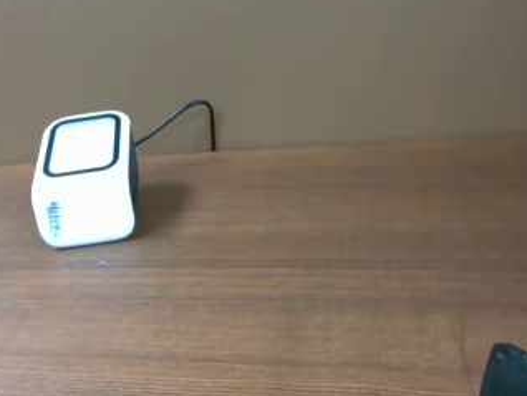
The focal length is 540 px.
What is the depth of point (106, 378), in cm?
34.5
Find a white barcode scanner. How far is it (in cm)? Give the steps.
Pixel: (83, 191)
Opposite edges: (33, 179), (136, 179)
Size in the image = 136 - 33 = 103 px
Real size ~ 9.3 cm
Distance from the camera = focal length * real size / size in the image = 540 * 9.3 / 103 = 48.8 cm
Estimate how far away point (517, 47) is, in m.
0.543
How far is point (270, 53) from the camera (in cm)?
58.6
